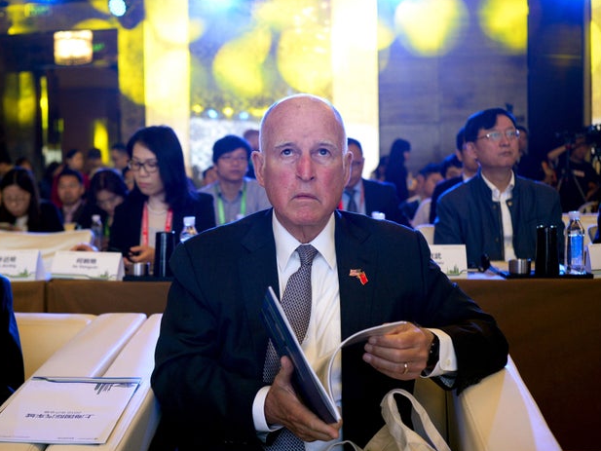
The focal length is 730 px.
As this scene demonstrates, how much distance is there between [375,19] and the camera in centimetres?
882

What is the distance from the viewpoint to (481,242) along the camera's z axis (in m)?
3.72

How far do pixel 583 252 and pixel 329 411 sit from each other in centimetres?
198

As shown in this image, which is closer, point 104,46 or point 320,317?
point 320,317

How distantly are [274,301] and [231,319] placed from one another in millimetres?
414

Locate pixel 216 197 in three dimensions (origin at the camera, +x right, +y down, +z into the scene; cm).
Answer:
(-64, -22, 556)

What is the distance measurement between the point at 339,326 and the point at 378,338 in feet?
0.84

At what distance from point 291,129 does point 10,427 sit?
0.94 meters

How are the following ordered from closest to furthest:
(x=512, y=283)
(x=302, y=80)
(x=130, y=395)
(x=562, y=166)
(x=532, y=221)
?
(x=130, y=395), (x=512, y=283), (x=532, y=221), (x=562, y=166), (x=302, y=80)

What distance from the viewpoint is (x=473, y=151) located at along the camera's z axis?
12.8ft

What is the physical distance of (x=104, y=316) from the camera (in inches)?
88.1

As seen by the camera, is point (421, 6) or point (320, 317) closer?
point (320, 317)

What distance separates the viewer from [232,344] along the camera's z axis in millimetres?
1804

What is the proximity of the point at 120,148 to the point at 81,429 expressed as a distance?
7.67 metres

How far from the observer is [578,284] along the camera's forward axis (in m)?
2.68

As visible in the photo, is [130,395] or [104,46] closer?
[130,395]

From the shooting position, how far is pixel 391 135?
892 centimetres

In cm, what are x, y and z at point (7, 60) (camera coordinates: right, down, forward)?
(-412, -232, 1027)

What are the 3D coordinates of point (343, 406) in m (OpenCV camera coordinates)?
(0.11, 0.45, 1.80)

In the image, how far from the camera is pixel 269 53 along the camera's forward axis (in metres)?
9.06

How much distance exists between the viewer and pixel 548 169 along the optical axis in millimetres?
7831

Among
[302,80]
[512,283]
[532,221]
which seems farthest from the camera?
[302,80]

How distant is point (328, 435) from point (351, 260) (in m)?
0.54
